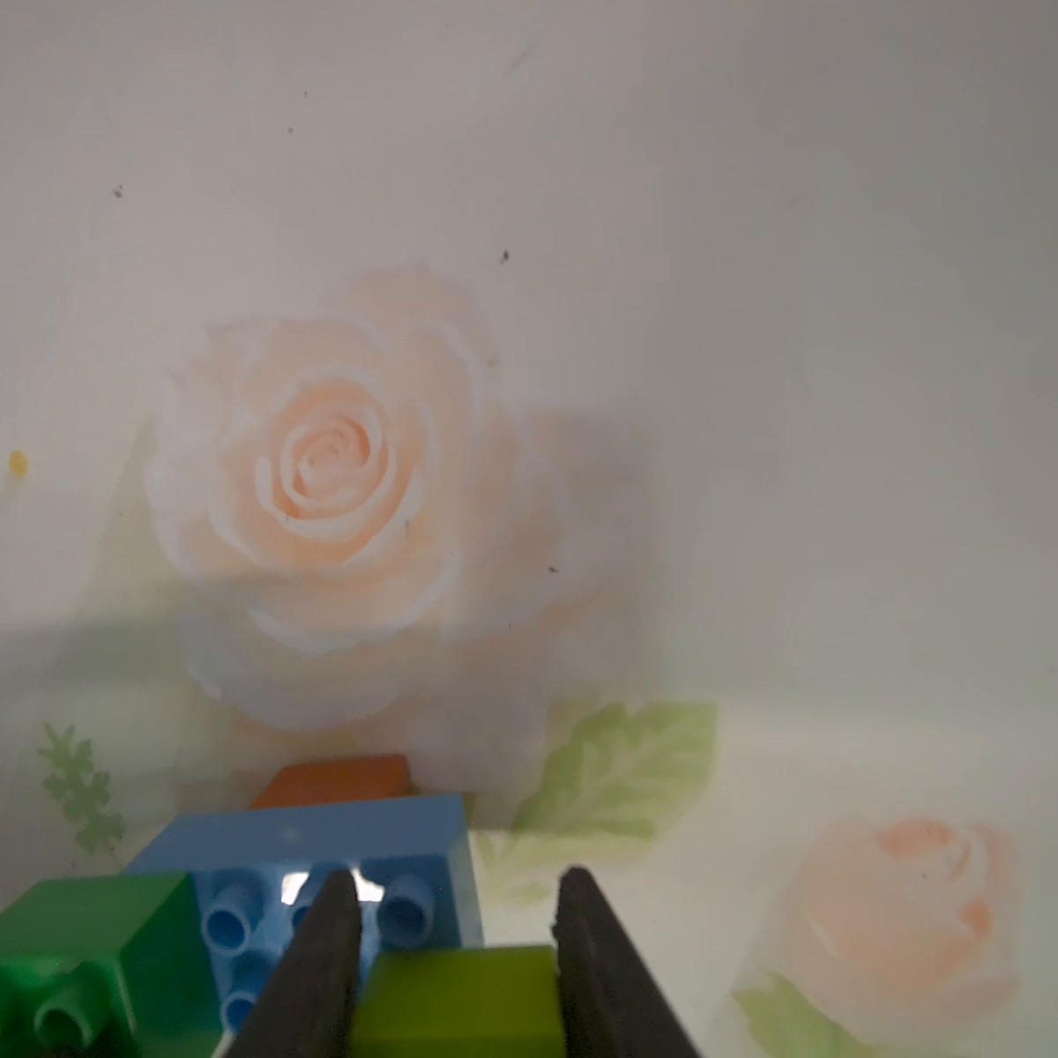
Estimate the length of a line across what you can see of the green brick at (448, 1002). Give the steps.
Physical size ≈ 2.7 cm
Endpoints: (360, 1002), (558, 1002)
Apparent size = 558 − 360 = 198 px
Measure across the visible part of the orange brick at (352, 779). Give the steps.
Physical size ≈ 3.6 cm
Endpoints: (265, 787), (409, 774)
Apparent size = √((409 − 265)² + (787 − 774)²) = 145 px
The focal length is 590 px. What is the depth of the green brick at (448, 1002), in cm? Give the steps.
Distance = focal length × physical size / apparent size = 590 × 2.7 / 198 = 8.0 cm
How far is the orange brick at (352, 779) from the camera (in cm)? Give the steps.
Distance = focal length × physical size / apparent size = 590 × 3.6 / 145 = 14.6 cm
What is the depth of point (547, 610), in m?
0.13
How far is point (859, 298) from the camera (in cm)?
11.4
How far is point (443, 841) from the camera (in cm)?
10.2
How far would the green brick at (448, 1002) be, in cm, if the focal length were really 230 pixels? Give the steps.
Distance = focal length × physical size / apparent size = 230 × 2.7 / 198 = 3.1 cm
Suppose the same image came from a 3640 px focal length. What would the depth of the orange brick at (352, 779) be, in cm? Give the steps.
Distance = focal length × physical size / apparent size = 3640 × 3.6 / 145 = 90.4 cm
